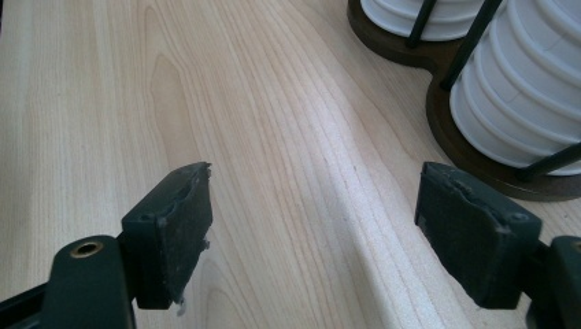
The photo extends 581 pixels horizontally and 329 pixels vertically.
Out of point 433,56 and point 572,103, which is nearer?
point 572,103

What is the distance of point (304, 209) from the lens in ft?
0.542

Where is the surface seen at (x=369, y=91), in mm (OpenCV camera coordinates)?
(52, -48, 195)

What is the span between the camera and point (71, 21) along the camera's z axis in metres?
0.249

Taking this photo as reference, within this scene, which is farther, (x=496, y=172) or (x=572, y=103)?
(x=496, y=172)

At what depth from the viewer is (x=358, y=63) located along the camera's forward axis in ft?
0.672

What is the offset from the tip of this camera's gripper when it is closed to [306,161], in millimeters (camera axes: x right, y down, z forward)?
(1, -8, 65)

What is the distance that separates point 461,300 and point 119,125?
0.224 meters

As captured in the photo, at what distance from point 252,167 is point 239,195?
0.018 m

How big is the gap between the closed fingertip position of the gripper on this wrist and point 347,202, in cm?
5.9

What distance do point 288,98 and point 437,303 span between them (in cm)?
14.3

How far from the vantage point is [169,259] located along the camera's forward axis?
67mm

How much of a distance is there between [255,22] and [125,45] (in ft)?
0.339

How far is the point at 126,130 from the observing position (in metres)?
0.197

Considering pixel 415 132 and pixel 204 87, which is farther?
pixel 204 87

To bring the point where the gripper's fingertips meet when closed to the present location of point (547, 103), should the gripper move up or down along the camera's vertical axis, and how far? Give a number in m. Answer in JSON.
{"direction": "up", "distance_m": 0.030}

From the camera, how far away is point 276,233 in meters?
0.161

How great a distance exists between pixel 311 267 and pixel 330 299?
0.017 metres

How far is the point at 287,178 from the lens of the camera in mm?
174

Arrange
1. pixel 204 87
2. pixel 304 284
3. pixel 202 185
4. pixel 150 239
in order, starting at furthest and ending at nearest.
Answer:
pixel 204 87 > pixel 304 284 > pixel 202 185 > pixel 150 239

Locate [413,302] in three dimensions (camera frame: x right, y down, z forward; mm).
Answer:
(59, 66, 142)

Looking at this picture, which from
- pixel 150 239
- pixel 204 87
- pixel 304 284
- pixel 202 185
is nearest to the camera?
pixel 150 239

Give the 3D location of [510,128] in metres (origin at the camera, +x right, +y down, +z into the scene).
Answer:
(0.100, -0.016, 0.134)

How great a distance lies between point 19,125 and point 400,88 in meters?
0.262

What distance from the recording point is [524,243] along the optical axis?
2.46 inches

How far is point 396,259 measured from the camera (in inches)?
5.92

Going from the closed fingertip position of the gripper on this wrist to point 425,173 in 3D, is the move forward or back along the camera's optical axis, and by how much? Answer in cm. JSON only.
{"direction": "back", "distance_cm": 2.1}
